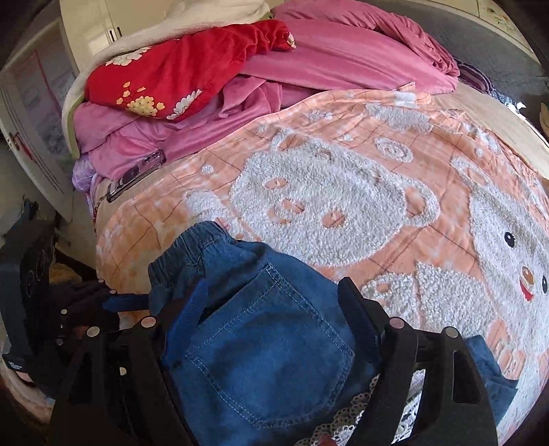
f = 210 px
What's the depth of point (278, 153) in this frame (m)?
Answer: 0.292 metres or so.
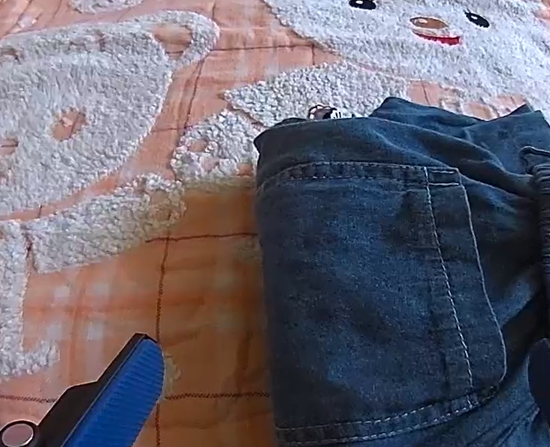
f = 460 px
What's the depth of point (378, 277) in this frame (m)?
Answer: 0.150 metres or so.
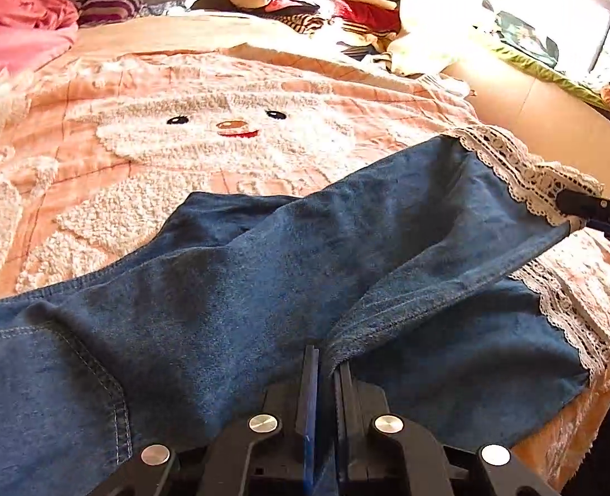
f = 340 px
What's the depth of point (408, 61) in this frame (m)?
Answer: 1.548 metres or so.
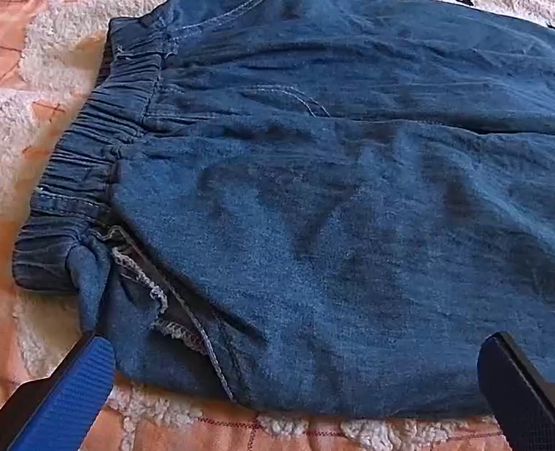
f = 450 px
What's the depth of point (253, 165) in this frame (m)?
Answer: 0.211 metres or so.
